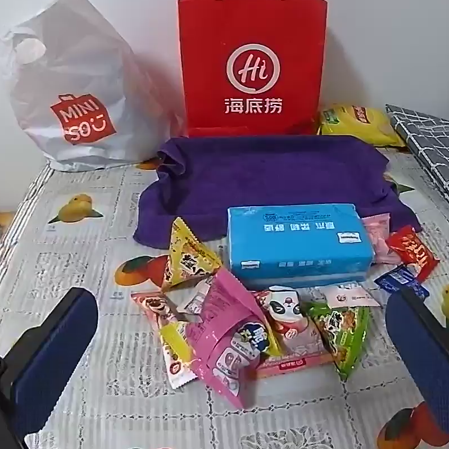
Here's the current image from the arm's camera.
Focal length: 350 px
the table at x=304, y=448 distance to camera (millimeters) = 234
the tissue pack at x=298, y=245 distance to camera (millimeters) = 355
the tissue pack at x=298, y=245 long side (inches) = 6.0
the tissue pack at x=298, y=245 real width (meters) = 0.093
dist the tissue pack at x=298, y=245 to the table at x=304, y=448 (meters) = 0.203
